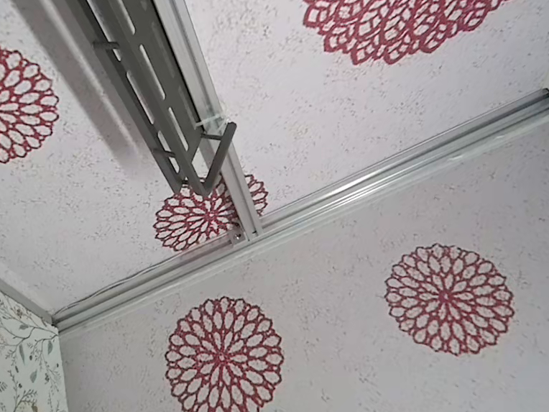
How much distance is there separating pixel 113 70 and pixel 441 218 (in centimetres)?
62.3

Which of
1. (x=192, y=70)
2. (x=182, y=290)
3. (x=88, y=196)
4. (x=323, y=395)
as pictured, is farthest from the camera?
(x=182, y=290)

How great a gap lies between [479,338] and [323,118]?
37.3cm

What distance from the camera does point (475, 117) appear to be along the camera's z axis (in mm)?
921

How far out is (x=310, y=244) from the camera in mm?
901

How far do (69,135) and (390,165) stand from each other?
557 millimetres

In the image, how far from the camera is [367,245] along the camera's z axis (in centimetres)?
88.4

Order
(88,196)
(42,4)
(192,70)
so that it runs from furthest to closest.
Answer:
(88,196) > (192,70) > (42,4)

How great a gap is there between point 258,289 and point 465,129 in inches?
16.95

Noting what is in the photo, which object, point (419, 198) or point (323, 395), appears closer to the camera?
point (323, 395)

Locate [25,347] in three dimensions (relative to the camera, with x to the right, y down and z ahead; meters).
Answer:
(-0.396, 0.212, 0.695)

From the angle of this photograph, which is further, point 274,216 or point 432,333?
point 274,216

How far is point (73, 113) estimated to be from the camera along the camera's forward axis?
1.913ft

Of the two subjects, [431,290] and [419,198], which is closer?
[431,290]

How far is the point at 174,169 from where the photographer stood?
1.923ft

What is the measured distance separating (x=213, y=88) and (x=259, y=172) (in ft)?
0.752

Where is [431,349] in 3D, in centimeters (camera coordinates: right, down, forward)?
(21.9, 20.0, 78.9)

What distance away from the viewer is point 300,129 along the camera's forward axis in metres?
0.771

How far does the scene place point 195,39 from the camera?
539mm

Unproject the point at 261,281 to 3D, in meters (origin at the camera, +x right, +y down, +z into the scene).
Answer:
(-0.032, 0.127, 0.882)

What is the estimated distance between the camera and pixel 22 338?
27.50 inches

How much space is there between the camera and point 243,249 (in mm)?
903

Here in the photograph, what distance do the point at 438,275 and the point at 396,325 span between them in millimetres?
102
